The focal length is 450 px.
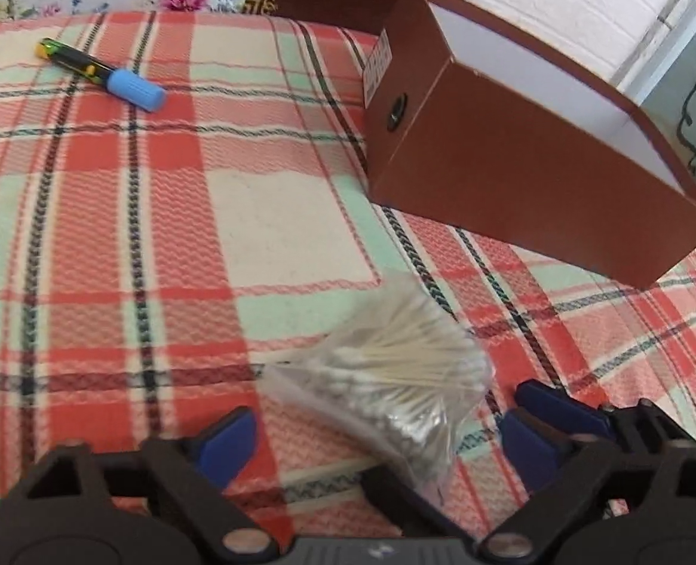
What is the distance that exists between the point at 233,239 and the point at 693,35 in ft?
3.160

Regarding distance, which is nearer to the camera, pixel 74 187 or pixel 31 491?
pixel 31 491

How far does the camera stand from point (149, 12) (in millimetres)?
343

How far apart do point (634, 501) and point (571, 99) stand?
1.387 ft

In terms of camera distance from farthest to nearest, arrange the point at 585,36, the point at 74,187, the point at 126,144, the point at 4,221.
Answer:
the point at 585,36
the point at 126,144
the point at 74,187
the point at 4,221

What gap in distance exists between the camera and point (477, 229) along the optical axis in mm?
287

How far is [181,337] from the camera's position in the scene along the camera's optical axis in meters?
0.171

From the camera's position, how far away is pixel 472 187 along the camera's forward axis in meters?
0.257

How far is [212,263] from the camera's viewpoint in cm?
19.9

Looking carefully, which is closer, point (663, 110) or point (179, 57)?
point (179, 57)

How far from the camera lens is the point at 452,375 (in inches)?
6.64

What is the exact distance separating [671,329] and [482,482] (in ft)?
0.900

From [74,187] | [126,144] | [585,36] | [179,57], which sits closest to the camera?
[74,187]

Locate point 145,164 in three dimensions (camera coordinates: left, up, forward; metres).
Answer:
(0.111, 0.066, 0.222)

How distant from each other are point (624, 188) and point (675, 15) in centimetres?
72.0

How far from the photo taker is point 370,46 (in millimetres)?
425

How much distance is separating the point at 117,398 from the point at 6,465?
0.052 metres

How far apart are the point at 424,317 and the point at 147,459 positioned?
13.3 cm

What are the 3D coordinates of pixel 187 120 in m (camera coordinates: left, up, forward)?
(0.102, 0.103, 0.258)

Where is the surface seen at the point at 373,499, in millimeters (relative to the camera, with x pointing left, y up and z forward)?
(-9, -79, 150)

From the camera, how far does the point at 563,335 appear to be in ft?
0.835

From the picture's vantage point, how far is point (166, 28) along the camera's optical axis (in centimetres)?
32.5

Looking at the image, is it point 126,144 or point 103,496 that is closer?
point 103,496
